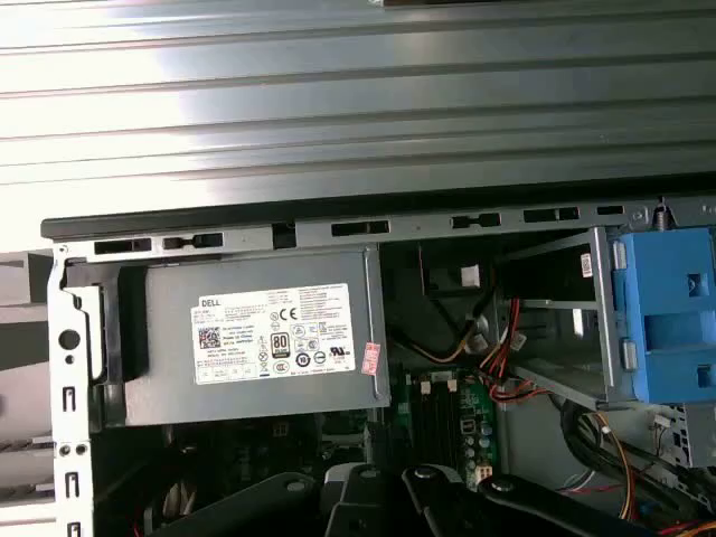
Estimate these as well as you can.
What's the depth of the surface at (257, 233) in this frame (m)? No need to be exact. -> 0.21 metres
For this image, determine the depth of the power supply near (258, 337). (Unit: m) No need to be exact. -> 0.21 metres
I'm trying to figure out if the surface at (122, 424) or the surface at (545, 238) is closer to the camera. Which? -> The surface at (122, 424)
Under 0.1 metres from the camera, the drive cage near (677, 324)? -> No
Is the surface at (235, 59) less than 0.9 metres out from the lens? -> Yes
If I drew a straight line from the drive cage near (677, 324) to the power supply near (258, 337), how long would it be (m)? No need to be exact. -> 0.20 metres
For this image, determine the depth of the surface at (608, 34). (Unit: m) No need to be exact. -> 0.39 metres
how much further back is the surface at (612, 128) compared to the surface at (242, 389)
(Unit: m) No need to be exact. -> 0.17 metres
